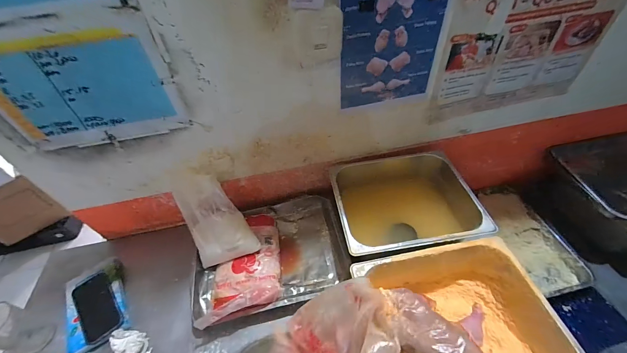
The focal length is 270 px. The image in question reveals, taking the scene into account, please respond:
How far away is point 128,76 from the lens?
48.0 centimetres

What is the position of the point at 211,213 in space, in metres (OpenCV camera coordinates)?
(-0.238, 0.087, 0.634)

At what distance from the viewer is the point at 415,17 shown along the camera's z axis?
0.517 meters

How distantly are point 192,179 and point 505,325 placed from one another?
72.7 cm

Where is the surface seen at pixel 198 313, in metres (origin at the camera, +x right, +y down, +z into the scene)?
(-0.249, 0.296, 0.587)

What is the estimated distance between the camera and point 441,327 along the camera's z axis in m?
0.346

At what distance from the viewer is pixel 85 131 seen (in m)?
0.529

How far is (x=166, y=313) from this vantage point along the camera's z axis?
0.613 m

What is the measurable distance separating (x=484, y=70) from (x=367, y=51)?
304mm

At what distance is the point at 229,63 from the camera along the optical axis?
1.677 ft

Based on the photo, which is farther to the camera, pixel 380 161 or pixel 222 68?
pixel 380 161

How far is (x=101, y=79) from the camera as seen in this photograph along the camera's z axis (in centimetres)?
47.5

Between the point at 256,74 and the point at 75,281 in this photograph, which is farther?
the point at 75,281

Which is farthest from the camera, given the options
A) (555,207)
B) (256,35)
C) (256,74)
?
(555,207)

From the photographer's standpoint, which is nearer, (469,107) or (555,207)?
(469,107)

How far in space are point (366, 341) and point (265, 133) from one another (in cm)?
45.8

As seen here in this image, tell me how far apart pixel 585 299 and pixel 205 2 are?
3.855 ft

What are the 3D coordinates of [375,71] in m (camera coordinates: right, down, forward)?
(0.131, -0.222, 0.574)

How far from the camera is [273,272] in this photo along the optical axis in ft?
2.167

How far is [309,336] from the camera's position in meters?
0.426

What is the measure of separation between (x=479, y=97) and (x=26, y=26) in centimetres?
89.6

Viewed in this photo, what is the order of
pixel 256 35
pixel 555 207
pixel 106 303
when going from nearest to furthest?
pixel 256 35
pixel 106 303
pixel 555 207

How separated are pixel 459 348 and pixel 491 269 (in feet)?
1.028
